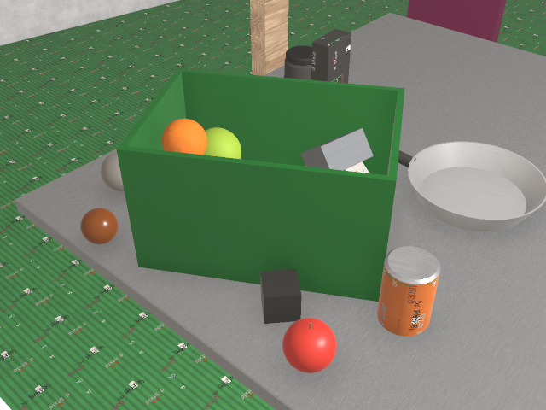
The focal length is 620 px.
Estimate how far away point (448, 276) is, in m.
0.971
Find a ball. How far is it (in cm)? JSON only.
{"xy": [99, 225], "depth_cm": 99.7}
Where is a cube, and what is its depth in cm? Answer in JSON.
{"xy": [281, 295], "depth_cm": 86.6}
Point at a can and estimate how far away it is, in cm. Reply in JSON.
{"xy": [408, 290], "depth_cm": 81.8}
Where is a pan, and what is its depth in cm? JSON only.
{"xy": [475, 184], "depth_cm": 115.5}
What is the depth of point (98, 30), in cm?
372.4
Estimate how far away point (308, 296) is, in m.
0.938
